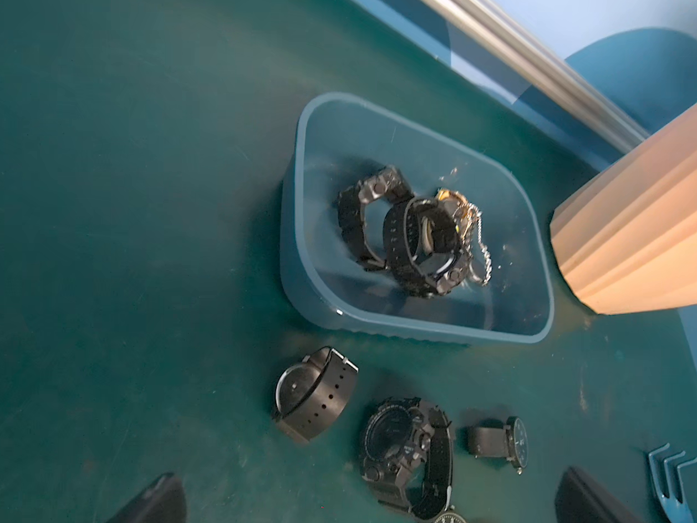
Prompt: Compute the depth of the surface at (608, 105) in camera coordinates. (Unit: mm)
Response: approximately 467 mm

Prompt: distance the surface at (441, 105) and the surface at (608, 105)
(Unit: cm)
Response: approximately 23.9 cm

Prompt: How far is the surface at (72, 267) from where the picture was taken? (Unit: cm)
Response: approximately 21.4 cm

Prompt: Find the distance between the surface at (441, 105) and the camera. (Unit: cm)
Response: approximately 42.7 cm

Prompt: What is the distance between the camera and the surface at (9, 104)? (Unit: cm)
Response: approximately 22.3 cm

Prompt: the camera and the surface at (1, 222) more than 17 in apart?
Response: no

